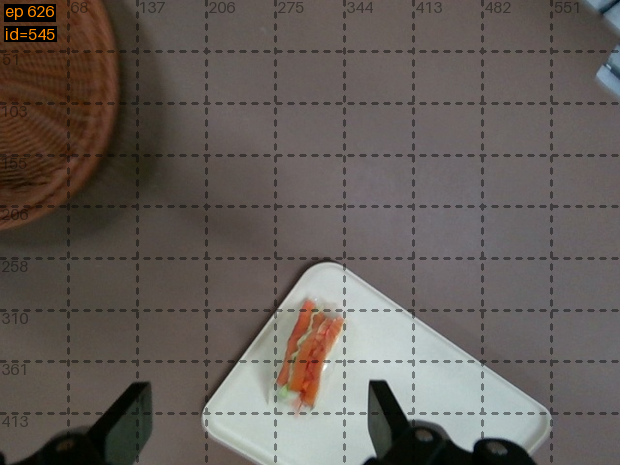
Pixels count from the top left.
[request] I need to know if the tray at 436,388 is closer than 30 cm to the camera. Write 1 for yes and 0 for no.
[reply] 0
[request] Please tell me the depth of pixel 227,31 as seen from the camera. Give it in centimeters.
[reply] 37 cm
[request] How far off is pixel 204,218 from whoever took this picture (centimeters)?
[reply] 41 cm
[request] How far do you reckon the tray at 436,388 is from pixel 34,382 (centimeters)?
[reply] 48 cm
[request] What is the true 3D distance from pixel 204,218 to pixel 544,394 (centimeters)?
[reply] 46 cm
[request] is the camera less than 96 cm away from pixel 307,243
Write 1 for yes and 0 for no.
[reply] 1
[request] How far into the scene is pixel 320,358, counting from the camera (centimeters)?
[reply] 41 cm
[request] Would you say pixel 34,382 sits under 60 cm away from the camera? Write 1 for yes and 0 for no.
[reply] 1
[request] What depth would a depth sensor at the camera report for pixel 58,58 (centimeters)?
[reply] 36 cm
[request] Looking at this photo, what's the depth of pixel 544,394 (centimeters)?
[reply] 46 cm
